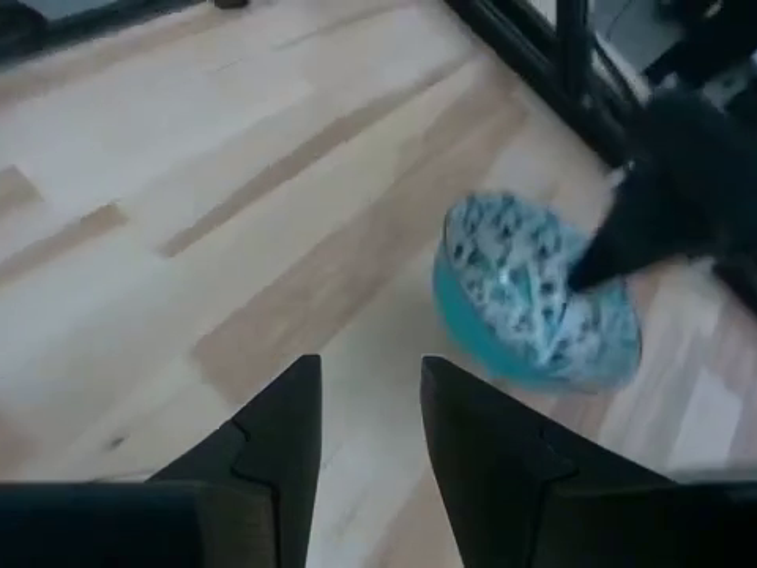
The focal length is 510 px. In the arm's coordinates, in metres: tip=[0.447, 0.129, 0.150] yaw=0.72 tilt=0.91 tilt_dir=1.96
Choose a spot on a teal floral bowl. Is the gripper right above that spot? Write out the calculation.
Teal floral bowl: at (552, 338)
Where the gripper would land: (213, 472)
Error right in the image ≈ 0.137 m
Error up in the image ≈ 0.058 m
Image right, in the arm's axes = (cos(yaw), sin(yaw)) = (cos(0.72), sin(0.72)) = (0.752, 0.659)
Image up, in the arm's axes = (-sin(yaw), cos(yaw)) = (-0.659, 0.752)
Move = error right × image right + error up × image up = 0.137 × (0.752, 0.659) + 0.058 × (-0.659, 0.752) = (0.065, 0.134) m
Target = tip + move = (0.447, 0.129) + (0.065, 0.134) = (0.512, 0.263) m
Distance to move = √(0.065² + 0.134²) = 0.149 m
Lined up (within 0.02 m)? 0.149 ≥ 0.02, so no
